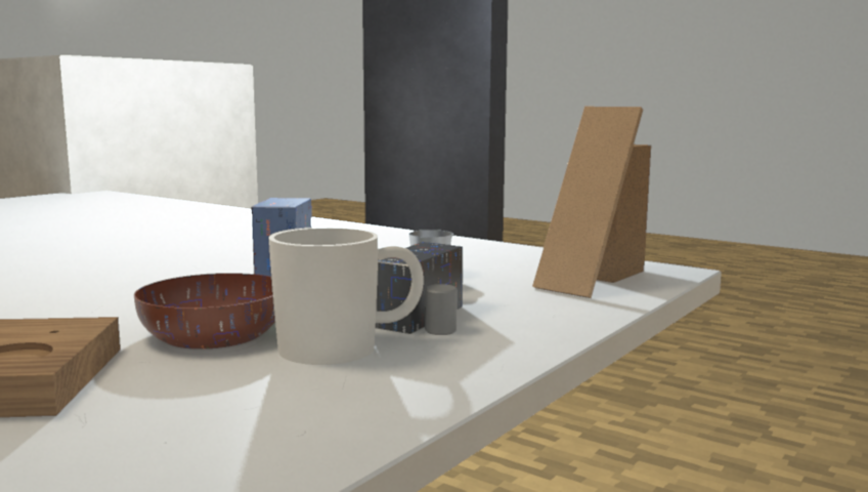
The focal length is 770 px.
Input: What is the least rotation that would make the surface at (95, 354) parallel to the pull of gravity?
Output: Roughly 0 degrees
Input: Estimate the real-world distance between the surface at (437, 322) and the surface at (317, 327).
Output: Roughly 12.5 cm
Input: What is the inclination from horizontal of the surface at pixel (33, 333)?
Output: Roughly 0 degrees
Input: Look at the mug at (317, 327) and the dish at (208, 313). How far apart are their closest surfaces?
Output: Roughly 0.7 cm
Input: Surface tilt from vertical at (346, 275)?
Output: Roughly 2 degrees
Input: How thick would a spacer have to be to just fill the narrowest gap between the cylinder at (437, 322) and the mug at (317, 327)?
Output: Roughly 1.4 cm
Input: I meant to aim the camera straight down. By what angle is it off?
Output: Roughly 79 degrees
